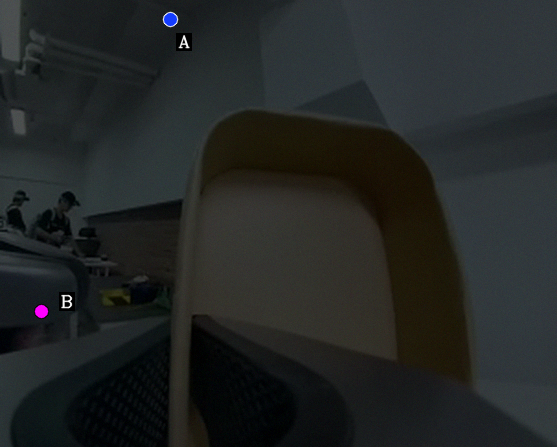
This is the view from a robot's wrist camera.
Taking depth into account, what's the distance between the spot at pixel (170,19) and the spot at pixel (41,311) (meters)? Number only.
2.8
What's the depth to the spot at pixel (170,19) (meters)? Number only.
2.0
